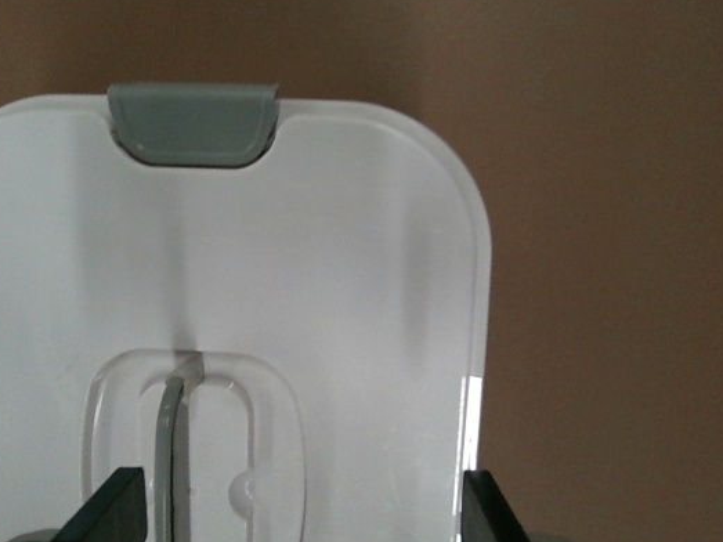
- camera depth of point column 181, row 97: 0.20 m
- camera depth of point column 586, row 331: 0.37 m
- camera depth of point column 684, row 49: 0.35 m
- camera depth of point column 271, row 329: 0.22 m
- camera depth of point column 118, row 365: 0.22 m
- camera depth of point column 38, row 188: 0.21 m
